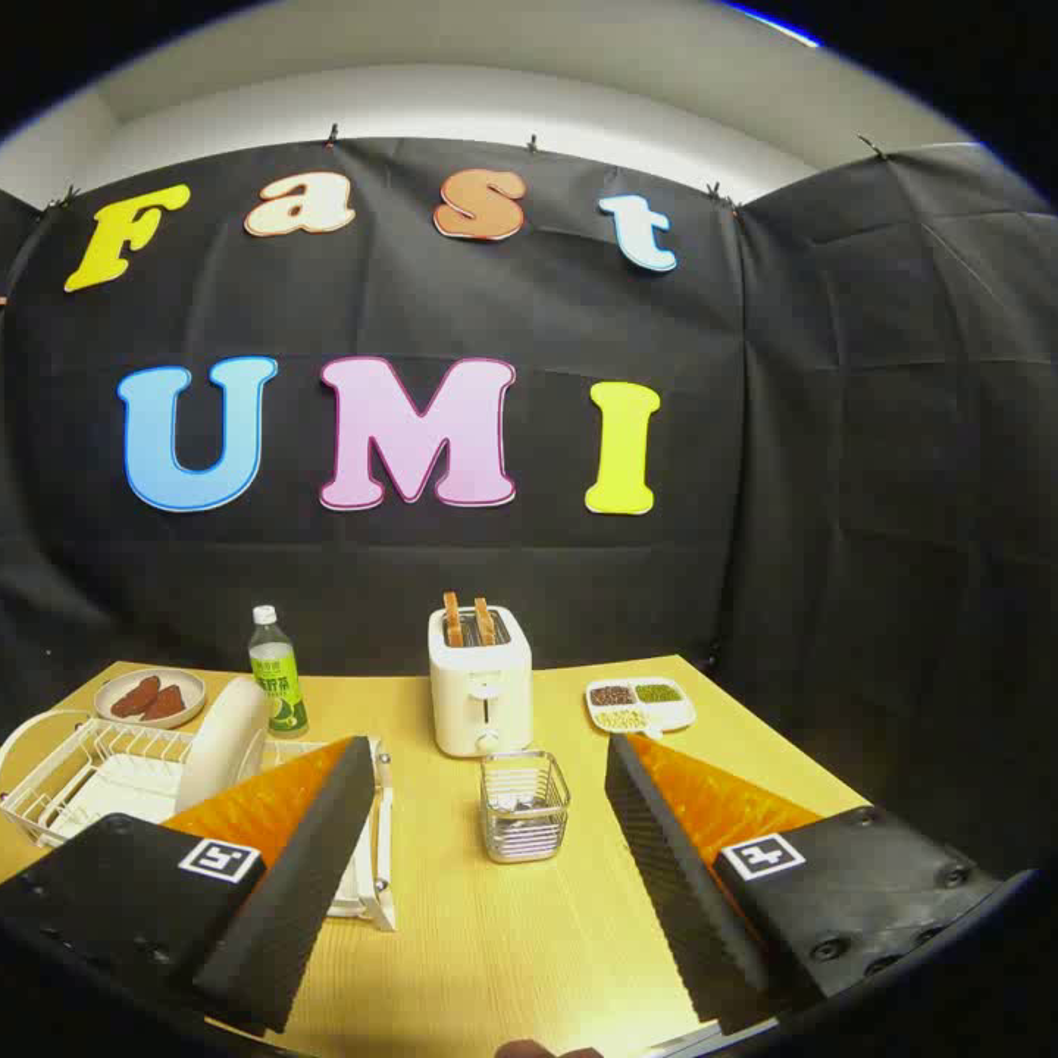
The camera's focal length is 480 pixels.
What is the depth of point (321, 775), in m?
0.115
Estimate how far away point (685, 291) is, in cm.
90.3
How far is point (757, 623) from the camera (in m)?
1.007
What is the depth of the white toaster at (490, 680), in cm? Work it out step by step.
True size ≈ 11.5 cm
Edge pixels: (431, 684), (531, 678)
Size in the image = √((531 - 431)² + (684 - 678)²) = 100 px
Distance from the camera = focal length × true size / size in the image = 480 × 11.5 / 100 = 55.2 cm
